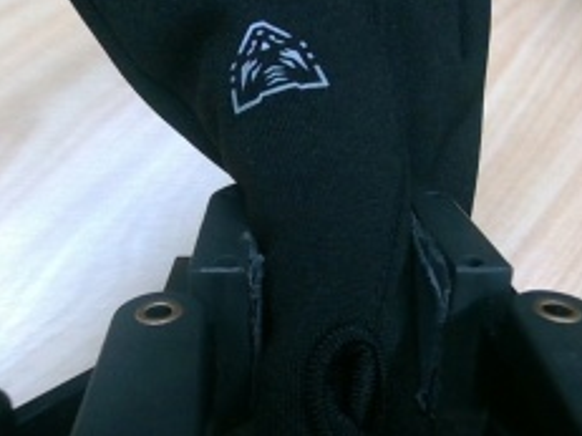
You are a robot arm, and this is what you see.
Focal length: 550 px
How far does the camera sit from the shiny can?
shiny can not visible
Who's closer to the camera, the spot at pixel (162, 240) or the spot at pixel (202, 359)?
the spot at pixel (202, 359)
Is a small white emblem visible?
yes
